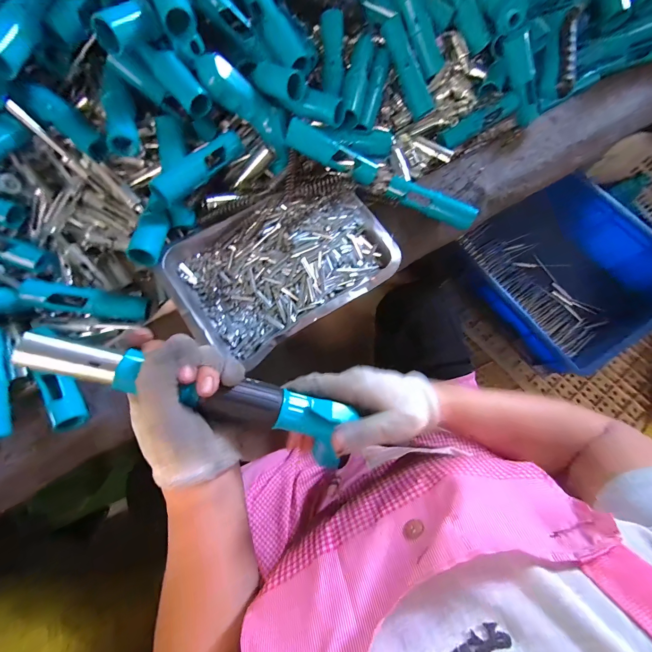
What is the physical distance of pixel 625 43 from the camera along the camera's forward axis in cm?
46.9

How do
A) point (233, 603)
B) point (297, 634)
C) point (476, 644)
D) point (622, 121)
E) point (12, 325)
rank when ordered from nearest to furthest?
point (476, 644)
point (297, 634)
point (233, 603)
point (12, 325)
point (622, 121)

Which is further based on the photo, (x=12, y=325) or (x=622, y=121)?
(x=622, y=121)

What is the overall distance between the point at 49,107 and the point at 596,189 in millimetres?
883

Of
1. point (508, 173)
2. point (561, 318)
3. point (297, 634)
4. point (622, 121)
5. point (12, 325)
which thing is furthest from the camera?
point (561, 318)

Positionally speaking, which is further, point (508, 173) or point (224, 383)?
point (508, 173)

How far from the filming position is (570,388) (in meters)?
0.68

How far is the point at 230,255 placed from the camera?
1.212 ft

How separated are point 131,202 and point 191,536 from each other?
35.8cm

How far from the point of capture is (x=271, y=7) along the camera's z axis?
0.35 meters

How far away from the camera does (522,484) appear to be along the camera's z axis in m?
0.25

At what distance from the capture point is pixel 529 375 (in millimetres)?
688

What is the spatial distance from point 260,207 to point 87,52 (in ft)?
0.83

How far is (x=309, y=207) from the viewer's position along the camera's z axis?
36.8 cm

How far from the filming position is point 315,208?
0.37 meters

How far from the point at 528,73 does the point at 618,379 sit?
66.4 centimetres

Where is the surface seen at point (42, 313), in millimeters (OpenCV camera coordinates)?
(-335, -15, 354)

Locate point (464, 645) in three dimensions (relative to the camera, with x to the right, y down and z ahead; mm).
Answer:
(76, 175, 164)

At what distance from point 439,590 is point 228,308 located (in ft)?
1.03

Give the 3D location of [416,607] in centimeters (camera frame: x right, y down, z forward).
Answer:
(5.7, 17.6, 18.7)

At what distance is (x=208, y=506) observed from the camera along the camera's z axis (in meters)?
0.22

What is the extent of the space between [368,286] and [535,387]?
56.7 centimetres

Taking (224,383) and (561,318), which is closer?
(224,383)
